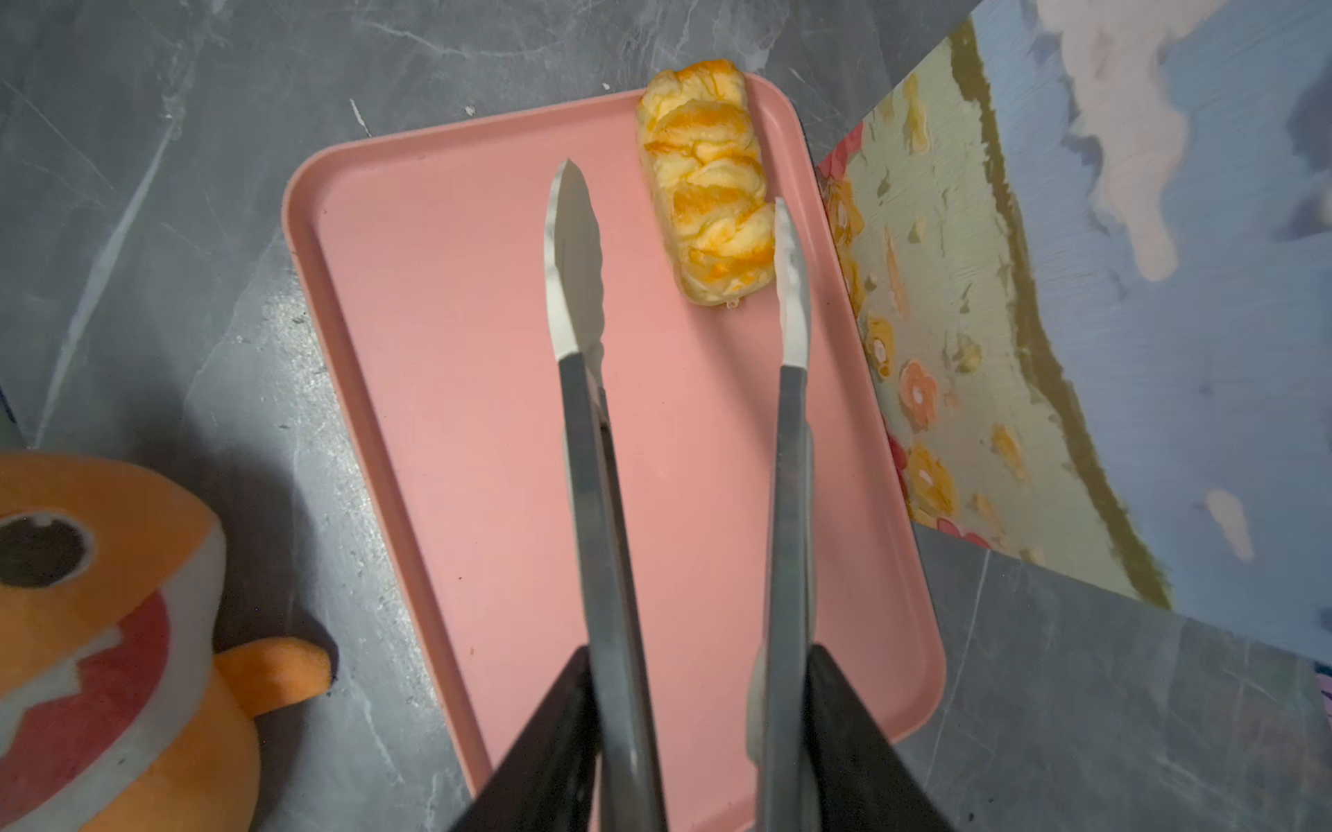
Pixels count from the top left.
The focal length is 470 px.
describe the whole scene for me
A two-jaw gripper with pale tips reaches over a pink tray on a grey marbled surface, and a golden braided bread loaf sits in the tray's far corner. An orange and white plush toy with an open red mouth is at the lower left. On the right is a painted canvas-like panel with flowers on a pale green area and a blue area beside it.
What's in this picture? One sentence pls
A gripper's two jaws hang over a pink tray holding a braided bread loaf, with a plush toy on one side and a painted floral panel on the other.
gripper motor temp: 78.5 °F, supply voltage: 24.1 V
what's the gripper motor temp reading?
78.5 °F
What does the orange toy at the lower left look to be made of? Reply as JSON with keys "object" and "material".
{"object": "orange toy", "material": "plush fabric"}
Can I get the width of the bread at pixel (x=710, y=184)?
5.7 cm.
